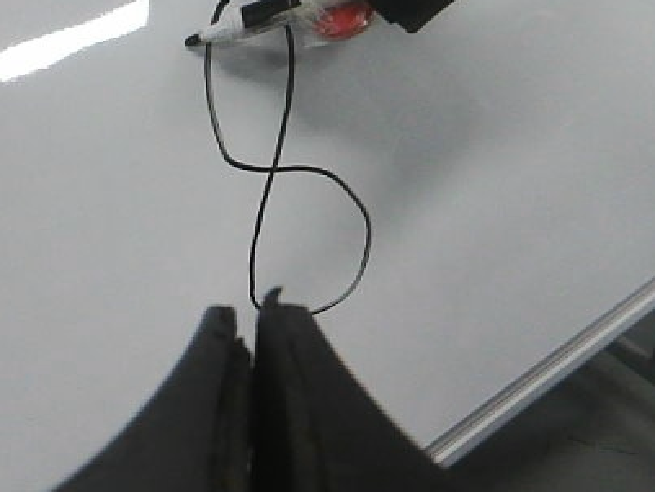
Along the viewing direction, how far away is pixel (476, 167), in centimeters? Roughly 46.1 cm.
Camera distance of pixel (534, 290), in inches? Roughly 19.4 in.
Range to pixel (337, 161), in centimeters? Roughly 41.7 cm.
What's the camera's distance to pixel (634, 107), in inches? Roughly 20.4 in.
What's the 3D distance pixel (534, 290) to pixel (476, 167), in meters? Roughly 0.086 m.
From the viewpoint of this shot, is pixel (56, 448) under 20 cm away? No.
